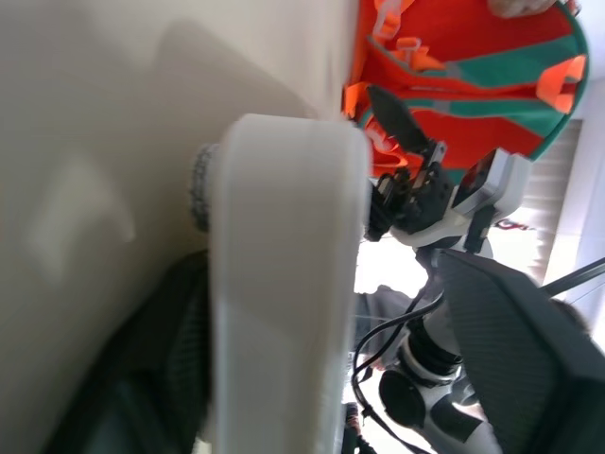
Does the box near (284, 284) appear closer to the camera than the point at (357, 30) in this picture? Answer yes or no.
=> yes
